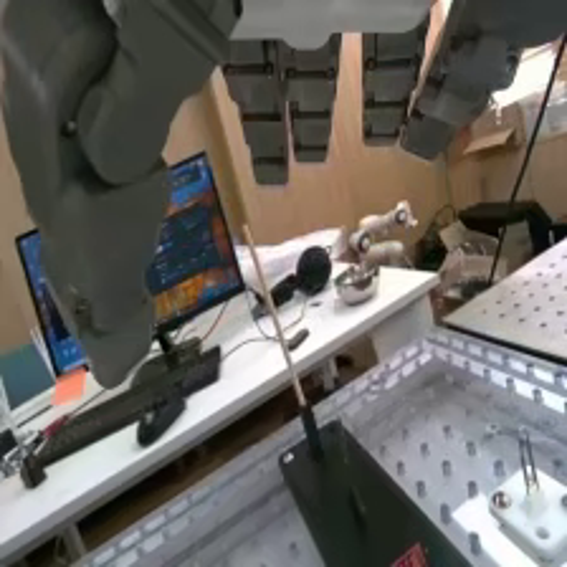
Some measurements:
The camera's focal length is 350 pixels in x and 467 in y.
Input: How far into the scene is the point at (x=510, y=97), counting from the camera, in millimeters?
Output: 2671
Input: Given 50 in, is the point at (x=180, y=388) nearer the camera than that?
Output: yep
